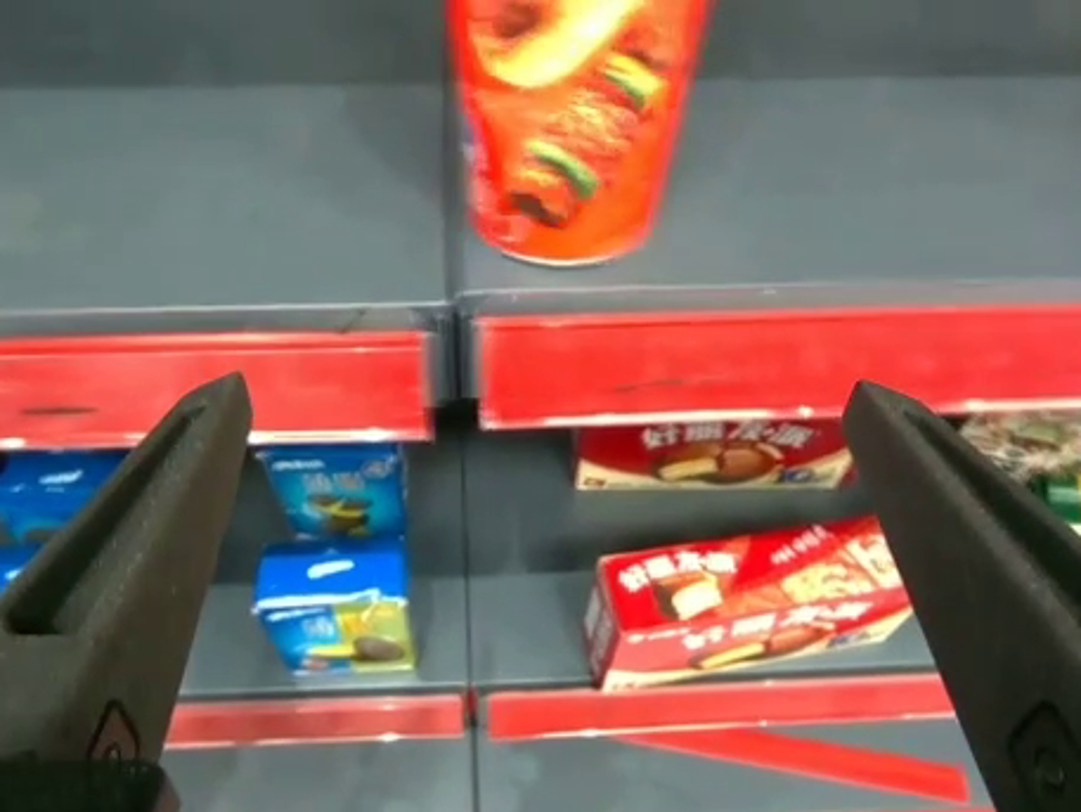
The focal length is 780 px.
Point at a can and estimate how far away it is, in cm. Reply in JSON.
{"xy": [578, 67], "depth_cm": 21.3}
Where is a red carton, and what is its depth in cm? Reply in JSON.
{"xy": [741, 602], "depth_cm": 50.9}
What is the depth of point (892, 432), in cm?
11.1
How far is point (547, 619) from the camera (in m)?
0.60
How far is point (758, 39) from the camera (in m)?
0.35
